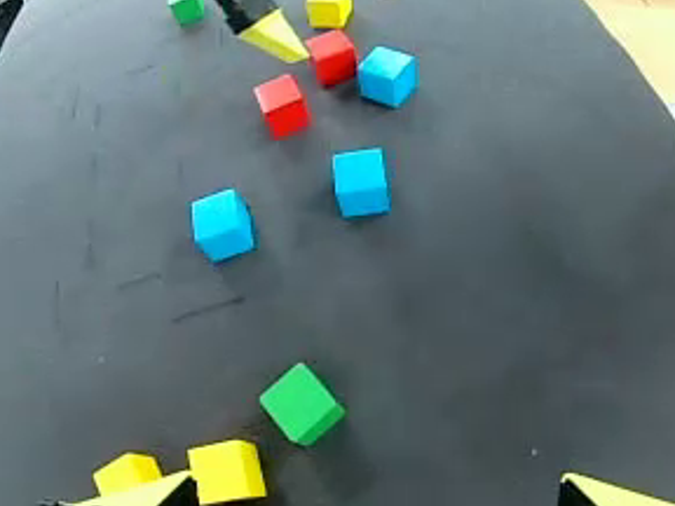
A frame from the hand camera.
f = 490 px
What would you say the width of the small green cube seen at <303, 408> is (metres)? 0.031 metres
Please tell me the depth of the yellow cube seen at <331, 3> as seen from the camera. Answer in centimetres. 36.2 centimetres
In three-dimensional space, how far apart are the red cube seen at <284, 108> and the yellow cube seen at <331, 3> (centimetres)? 12.6 centimetres
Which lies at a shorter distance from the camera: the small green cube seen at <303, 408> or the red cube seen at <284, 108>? the small green cube
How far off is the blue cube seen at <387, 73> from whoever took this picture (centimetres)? 31.9 centimetres
